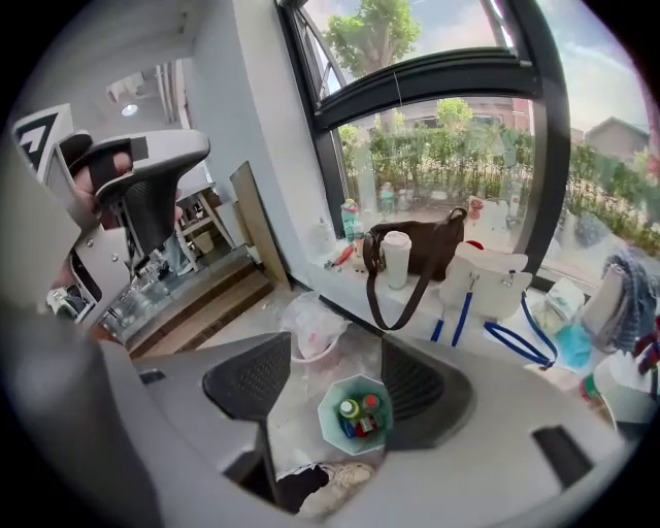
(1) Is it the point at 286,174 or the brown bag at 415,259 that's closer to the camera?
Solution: the brown bag at 415,259
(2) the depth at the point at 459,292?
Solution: approximately 34.7 cm
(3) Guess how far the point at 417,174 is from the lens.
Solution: approximately 66.3 cm
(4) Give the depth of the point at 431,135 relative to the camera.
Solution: approximately 49.0 cm
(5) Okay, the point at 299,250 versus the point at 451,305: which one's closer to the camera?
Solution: the point at 451,305
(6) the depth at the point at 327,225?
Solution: approximately 78.5 cm
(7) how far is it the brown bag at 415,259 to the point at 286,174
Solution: approximately 63.8 cm
